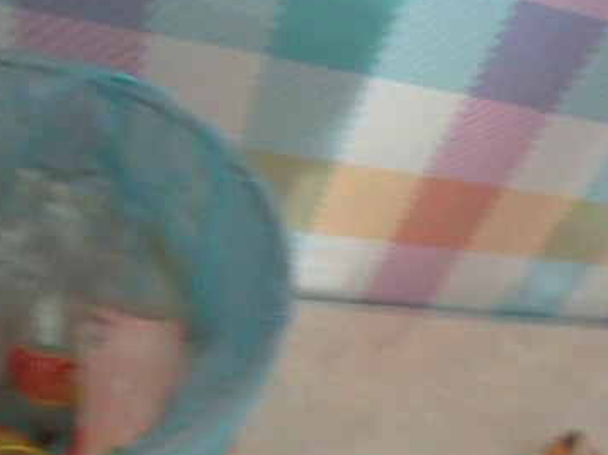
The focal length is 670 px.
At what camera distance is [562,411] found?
0.688m

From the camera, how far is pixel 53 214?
1.302ft

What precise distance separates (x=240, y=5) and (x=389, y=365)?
1.211 feet

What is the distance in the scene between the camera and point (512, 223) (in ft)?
2.271

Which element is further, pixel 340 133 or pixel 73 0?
pixel 340 133

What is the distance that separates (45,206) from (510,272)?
0.526 metres

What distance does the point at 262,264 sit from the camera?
330 mm

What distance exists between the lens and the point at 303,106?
0.554 meters

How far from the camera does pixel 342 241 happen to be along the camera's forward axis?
67.2cm

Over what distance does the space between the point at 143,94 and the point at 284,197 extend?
250mm

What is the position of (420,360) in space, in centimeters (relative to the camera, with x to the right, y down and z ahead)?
(12.1, 13.9, 68.1)

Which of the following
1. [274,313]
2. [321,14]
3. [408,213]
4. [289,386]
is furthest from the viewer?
[408,213]

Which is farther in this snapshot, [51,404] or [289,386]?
[289,386]

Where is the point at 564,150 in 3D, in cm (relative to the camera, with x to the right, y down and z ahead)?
(24.6, -7.2, 63.1)

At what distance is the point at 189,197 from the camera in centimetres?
38.4

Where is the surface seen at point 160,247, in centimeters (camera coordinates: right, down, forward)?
(-8.6, 1.2, 40.5)

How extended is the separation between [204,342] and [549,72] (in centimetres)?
37.5

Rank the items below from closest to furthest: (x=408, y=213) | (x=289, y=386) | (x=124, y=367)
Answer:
(x=124, y=367) < (x=289, y=386) < (x=408, y=213)

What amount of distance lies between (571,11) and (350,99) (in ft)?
0.600

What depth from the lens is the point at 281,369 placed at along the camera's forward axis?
62.3 cm

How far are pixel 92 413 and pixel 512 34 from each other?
1.369 ft

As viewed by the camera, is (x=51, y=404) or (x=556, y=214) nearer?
(x=51, y=404)

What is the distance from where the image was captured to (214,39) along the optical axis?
1.649 feet
